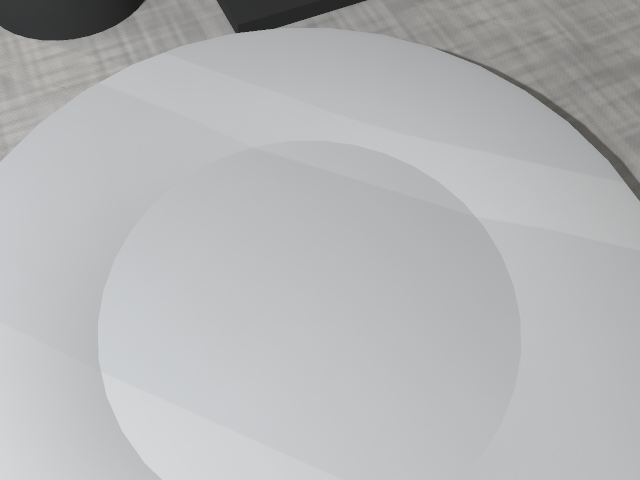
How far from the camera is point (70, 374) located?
182 millimetres

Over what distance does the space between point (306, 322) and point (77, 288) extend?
0.247 ft

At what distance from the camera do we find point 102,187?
0.698 ft

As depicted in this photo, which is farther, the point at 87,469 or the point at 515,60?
the point at 515,60

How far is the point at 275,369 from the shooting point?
188 millimetres

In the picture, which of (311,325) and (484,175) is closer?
(311,325)

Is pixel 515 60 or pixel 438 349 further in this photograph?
pixel 515 60

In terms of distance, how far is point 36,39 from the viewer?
0.857 feet

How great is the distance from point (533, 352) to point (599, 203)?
0.06 meters

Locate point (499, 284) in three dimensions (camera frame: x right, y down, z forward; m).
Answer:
(0.061, 0.015, 0.204)

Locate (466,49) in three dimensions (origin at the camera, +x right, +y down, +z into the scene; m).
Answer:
(0.064, -0.084, 0.266)

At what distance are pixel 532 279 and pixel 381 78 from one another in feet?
0.32

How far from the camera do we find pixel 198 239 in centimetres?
21.0

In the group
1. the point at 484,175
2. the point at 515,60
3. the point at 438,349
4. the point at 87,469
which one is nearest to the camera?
the point at 87,469

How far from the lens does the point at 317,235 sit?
21.2 cm

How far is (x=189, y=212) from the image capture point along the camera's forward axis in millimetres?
215

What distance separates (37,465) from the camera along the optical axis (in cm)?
16.6

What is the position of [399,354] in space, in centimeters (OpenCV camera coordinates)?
(2.5, 3.6, 19.1)

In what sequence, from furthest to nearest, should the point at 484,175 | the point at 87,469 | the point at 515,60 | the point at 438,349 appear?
the point at 515,60 > the point at 484,175 > the point at 438,349 > the point at 87,469

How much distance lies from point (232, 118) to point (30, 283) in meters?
0.09

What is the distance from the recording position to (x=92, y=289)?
0.20 metres

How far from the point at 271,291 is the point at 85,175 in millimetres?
79

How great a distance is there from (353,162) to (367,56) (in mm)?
48
